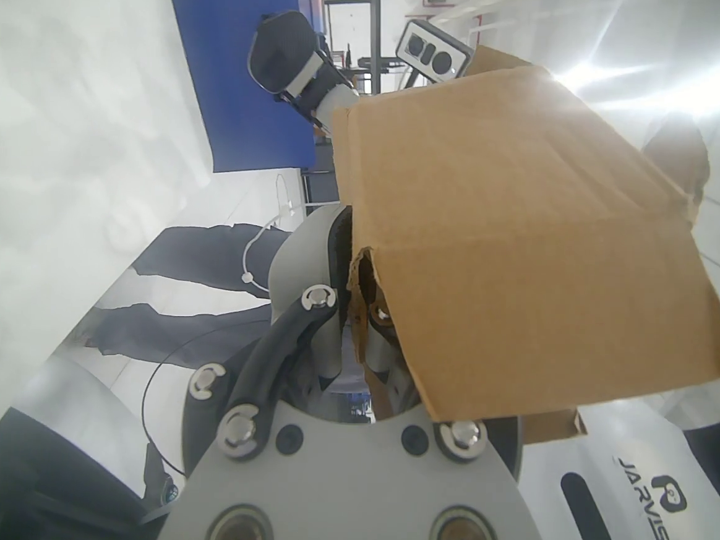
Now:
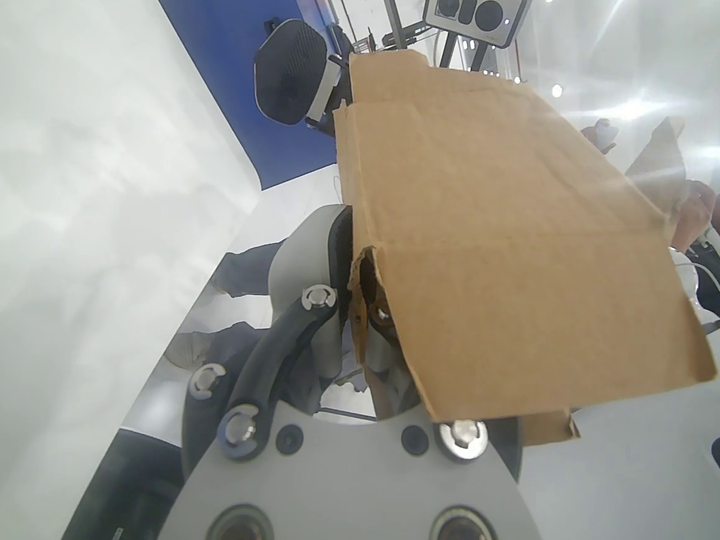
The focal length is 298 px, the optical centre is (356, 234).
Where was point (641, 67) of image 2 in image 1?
hidden
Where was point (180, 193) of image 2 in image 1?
[132, 157]
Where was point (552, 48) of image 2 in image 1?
hidden
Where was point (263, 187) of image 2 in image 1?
[215, 169]
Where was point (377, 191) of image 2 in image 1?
moved
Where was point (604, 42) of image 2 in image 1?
hidden
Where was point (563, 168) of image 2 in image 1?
moved
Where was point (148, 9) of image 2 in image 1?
out of view
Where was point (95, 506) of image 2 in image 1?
out of view
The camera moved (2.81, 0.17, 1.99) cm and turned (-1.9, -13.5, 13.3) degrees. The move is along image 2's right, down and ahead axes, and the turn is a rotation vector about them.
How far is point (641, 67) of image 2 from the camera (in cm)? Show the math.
In image 1: hidden, so can't triangulate
Estimated depth ≈ 406.9 cm
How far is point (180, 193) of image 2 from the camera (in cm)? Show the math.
In image 1: (132, 157)
Lens distortion: too large to triangulate
Estimated depth ≈ 36.0 cm
